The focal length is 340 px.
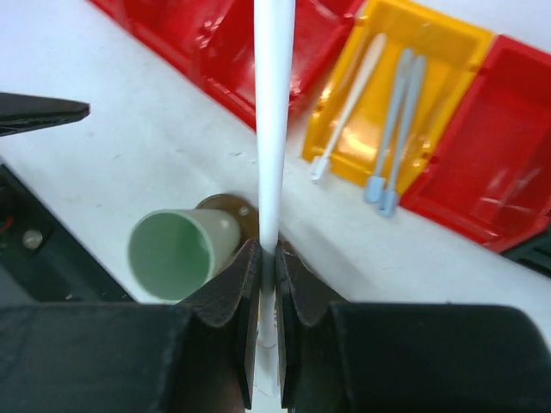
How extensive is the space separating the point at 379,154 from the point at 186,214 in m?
0.214

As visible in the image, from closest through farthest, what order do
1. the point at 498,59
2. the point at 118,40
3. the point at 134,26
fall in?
1. the point at 498,59
2. the point at 134,26
3. the point at 118,40

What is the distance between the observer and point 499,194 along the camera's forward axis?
381 mm

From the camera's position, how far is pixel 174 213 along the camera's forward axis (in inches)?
12.27

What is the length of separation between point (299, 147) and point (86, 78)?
32.4 centimetres

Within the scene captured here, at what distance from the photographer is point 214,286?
0.090 meters

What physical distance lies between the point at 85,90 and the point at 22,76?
0.112m

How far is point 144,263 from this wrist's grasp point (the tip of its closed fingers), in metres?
0.225

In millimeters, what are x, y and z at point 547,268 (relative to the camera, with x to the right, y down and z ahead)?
(289, 67, 353)

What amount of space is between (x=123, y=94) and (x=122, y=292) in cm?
29.0

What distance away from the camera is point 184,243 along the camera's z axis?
404 mm

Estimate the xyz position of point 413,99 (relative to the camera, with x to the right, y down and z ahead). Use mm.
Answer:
(154, -116, 370)

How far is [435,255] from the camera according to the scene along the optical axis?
1.332 ft

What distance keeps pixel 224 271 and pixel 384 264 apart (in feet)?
1.169

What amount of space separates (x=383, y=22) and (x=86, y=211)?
470 mm

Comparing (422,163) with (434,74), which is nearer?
(422,163)

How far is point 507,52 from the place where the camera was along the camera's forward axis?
0.996 feet

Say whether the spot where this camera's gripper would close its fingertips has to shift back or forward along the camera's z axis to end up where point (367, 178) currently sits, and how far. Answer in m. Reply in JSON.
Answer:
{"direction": "forward", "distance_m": 0.223}

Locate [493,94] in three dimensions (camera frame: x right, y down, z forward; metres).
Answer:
(0.243, -0.123, 0.370)

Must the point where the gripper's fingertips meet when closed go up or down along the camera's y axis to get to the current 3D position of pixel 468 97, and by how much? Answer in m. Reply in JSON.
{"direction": "up", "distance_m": 0.119}

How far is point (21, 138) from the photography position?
51.7 centimetres

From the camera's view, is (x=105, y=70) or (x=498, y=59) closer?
(x=498, y=59)

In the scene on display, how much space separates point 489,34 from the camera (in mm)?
303

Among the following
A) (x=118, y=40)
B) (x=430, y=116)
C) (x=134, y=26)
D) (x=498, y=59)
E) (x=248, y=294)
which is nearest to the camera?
(x=248, y=294)

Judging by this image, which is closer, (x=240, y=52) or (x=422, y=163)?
(x=422, y=163)

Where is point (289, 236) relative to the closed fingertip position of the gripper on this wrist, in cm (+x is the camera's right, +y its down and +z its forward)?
(2.4, 2.1, 29.3)

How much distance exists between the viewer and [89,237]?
51.0cm
